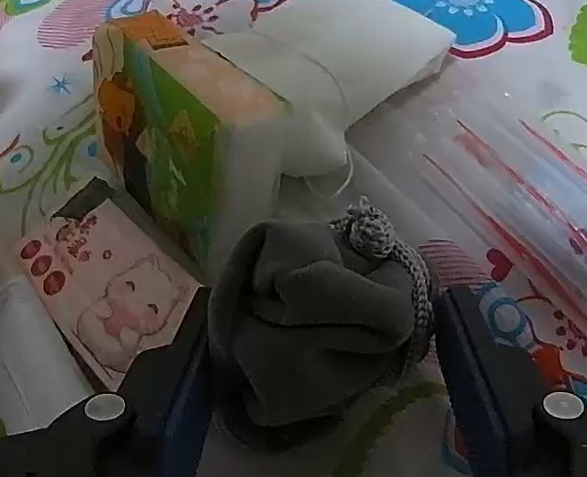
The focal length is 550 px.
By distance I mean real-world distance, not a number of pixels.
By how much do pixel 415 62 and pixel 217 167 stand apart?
86 millimetres

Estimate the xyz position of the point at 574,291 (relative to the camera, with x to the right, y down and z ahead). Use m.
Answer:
(0.073, 0.016, 0.130)

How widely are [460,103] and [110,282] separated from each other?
0.134m

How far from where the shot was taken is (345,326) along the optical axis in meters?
0.097

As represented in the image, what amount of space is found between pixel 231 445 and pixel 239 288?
58mm

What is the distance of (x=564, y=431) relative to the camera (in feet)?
0.231

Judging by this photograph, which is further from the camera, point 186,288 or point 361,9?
point 361,9

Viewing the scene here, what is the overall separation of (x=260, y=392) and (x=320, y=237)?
3.0 centimetres

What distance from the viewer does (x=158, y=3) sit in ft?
0.835

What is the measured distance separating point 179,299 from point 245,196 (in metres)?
0.035

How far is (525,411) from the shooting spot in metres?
0.079

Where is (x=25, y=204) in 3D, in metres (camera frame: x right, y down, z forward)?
(-0.105, -0.010, 0.195)

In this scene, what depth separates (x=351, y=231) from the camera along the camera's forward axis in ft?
0.348

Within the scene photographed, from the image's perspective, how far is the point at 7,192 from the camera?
20.1 centimetres

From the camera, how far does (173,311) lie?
5.85 inches

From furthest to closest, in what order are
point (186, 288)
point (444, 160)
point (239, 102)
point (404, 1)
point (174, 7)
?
point (174, 7)
point (404, 1)
point (444, 160)
point (186, 288)
point (239, 102)

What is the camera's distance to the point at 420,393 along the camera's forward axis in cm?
13.5

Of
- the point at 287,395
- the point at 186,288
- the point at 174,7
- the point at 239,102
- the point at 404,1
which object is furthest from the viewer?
the point at 174,7

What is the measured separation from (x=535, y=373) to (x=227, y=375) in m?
0.056

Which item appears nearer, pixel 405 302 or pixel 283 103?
pixel 405 302

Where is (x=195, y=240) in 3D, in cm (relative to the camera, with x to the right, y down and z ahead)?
(-2.8, 0.1, 15.4)

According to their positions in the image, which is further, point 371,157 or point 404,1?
point 404,1

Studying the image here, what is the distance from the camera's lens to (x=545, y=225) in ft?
0.445
